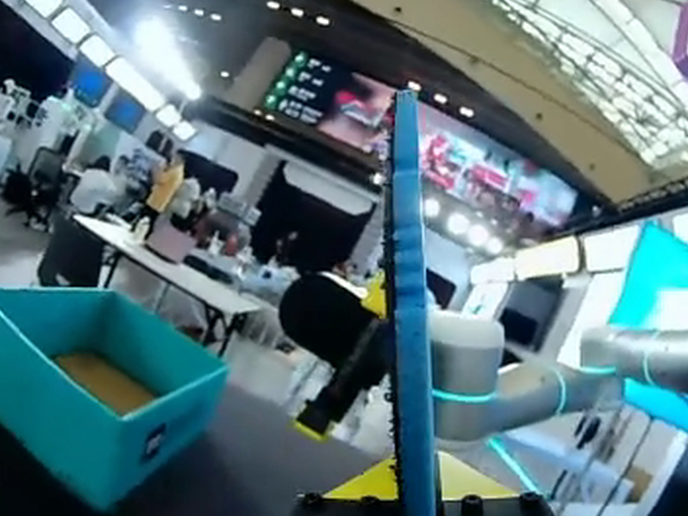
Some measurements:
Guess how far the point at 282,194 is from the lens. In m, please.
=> 6.784m
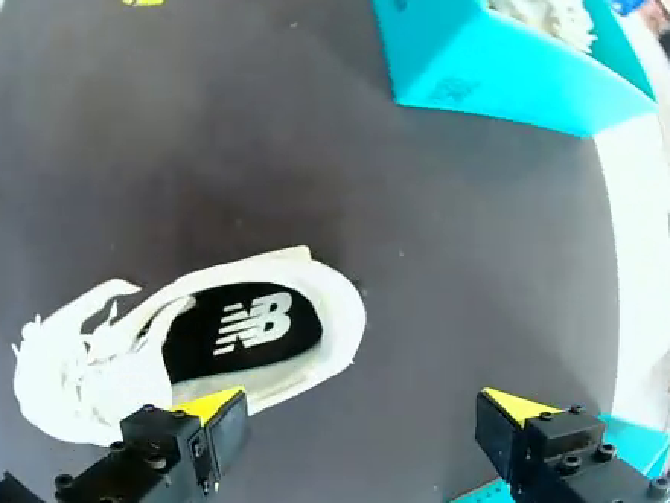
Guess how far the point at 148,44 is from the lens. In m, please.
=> 0.232m
